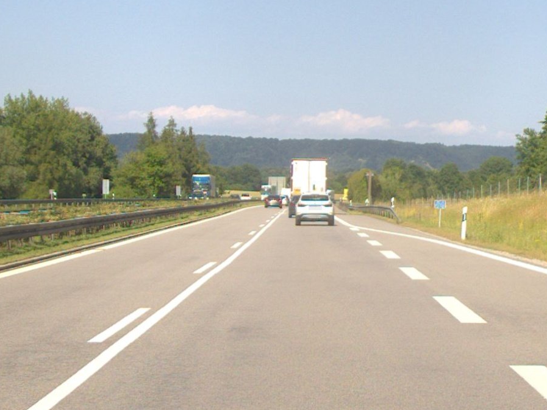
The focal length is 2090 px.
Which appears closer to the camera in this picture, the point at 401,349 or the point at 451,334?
the point at 401,349

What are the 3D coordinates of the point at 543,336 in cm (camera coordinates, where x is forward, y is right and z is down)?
(2152, 279, 135)

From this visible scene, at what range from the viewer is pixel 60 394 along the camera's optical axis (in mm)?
15518

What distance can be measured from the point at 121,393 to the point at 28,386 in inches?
37.3

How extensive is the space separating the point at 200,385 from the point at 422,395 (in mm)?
1733

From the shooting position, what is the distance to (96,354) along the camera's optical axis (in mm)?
19199

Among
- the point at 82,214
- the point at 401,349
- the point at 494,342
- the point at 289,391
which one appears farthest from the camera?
the point at 82,214

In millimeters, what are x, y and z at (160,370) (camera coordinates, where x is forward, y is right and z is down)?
(17471, -941, 1373)

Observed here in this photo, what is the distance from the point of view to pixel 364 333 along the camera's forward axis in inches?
867

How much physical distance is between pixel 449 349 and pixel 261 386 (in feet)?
13.8

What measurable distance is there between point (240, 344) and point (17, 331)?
10.4 ft

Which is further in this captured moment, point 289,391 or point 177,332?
point 177,332

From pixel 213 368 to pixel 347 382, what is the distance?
169 centimetres

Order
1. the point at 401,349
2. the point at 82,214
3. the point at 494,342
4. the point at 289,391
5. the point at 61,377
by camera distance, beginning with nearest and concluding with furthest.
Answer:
the point at 289,391, the point at 61,377, the point at 401,349, the point at 494,342, the point at 82,214

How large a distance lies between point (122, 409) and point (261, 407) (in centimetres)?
97

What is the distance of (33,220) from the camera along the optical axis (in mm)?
48337

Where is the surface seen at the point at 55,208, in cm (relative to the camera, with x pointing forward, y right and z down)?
(5803, -603, 9)

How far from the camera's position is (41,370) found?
58.1 feet

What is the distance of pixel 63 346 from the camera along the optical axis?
1999 centimetres

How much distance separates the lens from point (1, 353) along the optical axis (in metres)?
19.1

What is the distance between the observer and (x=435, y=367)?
17.9 m

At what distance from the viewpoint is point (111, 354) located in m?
19.2
